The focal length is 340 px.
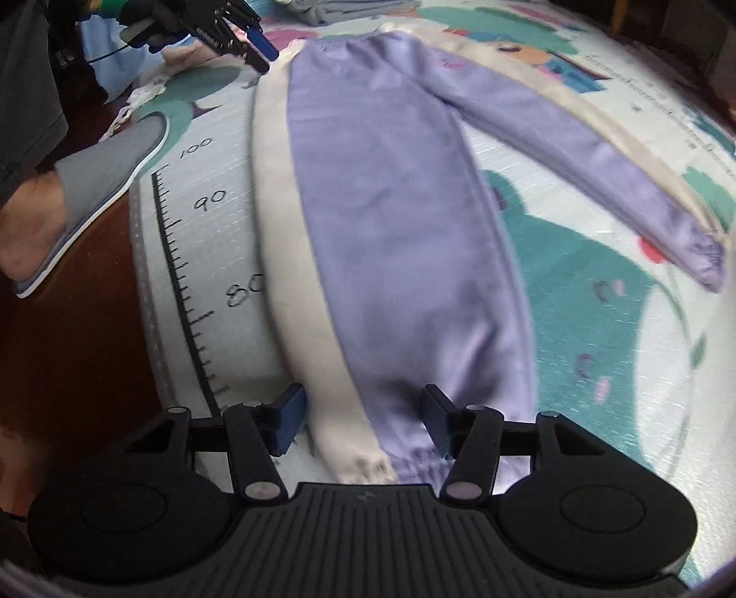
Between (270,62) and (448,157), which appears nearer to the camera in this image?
(448,157)

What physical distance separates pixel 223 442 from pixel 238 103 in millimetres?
379

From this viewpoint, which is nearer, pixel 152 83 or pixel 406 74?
pixel 406 74

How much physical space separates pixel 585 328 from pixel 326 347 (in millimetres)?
158

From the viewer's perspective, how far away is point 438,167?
0.232 metres

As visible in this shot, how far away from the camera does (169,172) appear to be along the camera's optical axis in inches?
10.78

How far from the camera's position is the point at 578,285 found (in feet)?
0.640

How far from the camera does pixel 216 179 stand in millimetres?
258

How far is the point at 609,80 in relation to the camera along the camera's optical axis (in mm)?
365

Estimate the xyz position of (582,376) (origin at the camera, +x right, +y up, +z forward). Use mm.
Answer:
(129, -38, 169)

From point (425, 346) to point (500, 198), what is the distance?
0.141 metres

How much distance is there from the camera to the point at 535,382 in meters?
0.168

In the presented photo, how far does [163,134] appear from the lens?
0.300 m

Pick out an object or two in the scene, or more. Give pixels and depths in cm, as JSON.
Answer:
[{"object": "play mat", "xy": [598, 322], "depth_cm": 18.3}, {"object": "grey slipper", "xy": [106, 169], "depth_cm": 25.9}]

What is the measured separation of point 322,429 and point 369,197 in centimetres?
15.1

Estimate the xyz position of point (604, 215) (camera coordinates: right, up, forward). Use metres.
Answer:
(0.199, 0.079, 0.222)

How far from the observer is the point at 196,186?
0.847 ft

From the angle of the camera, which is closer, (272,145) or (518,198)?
(518,198)
